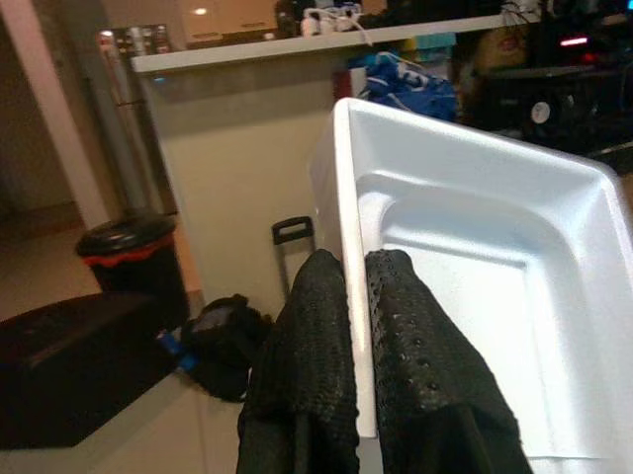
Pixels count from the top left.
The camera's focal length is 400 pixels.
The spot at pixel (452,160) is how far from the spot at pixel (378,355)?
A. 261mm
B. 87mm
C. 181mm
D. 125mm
B. 87mm
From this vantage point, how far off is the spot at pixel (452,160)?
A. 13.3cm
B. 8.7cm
A. 13.3cm
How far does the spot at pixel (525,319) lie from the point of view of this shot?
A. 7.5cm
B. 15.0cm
B. 15.0cm
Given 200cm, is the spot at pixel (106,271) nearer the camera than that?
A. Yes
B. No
A. Yes
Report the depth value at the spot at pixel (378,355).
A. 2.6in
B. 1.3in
A. 2.6in
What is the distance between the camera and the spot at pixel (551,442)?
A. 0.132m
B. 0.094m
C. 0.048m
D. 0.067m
A. 0.132m
